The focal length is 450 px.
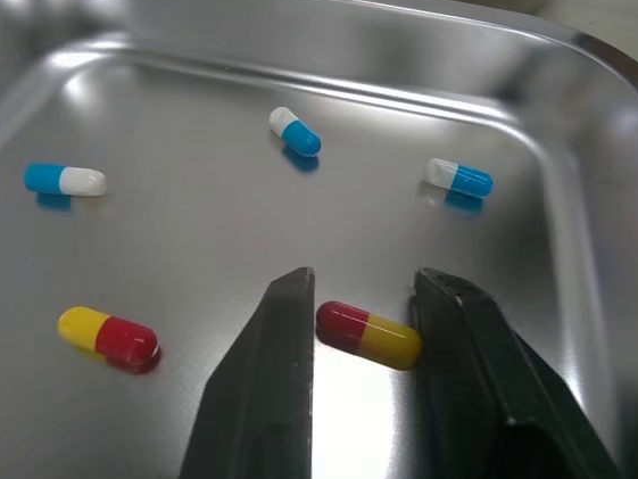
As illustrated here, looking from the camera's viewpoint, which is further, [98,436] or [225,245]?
[225,245]

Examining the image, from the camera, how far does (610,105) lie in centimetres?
12.0

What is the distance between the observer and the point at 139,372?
0.090 m

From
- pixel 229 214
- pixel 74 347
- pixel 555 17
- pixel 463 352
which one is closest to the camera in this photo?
pixel 463 352

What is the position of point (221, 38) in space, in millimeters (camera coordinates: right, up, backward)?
(-32, 66, -146)

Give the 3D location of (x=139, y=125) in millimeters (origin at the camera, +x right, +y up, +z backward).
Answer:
(-53, 34, -132)

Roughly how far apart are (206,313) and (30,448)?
3.9 centimetres

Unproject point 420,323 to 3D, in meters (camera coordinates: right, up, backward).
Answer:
(0.022, -0.018, -0.098)

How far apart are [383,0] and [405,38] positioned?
1.3 cm

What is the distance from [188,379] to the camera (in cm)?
9.0

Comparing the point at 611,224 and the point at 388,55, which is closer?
the point at 611,224

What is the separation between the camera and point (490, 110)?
0.467 feet

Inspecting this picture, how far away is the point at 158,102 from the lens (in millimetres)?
139

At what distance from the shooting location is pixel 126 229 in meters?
0.111

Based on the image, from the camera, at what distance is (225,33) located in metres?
0.146

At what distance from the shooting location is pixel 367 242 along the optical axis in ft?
0.368

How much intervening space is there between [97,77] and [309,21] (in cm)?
7.1

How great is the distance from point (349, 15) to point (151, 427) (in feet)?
0.409

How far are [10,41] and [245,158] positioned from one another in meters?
0.080

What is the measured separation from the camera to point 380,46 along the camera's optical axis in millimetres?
141

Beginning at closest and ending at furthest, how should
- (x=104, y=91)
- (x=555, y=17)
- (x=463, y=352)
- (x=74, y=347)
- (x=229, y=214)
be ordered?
(x=463, y=352) → (x=74, y=347) → (x=229, y=214) → (x=104, y=91) → (x=555, y=17)

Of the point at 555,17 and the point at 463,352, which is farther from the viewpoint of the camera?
the point at 555,17

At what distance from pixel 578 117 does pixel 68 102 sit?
152 mm
